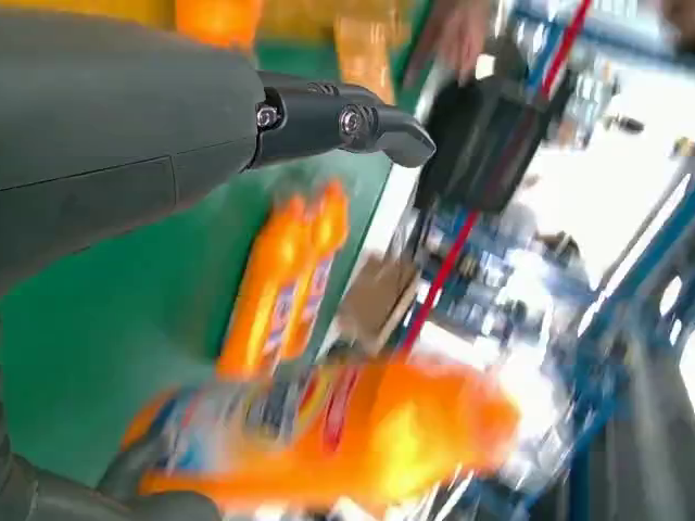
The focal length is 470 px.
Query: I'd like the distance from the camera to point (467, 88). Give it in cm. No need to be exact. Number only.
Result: 95
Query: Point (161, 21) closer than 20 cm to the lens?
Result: nope
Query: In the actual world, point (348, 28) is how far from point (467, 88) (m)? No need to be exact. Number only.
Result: 0.54
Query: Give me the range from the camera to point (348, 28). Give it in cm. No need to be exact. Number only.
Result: 48
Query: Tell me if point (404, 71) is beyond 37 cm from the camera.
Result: yep
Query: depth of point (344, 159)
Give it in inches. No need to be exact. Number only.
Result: 28
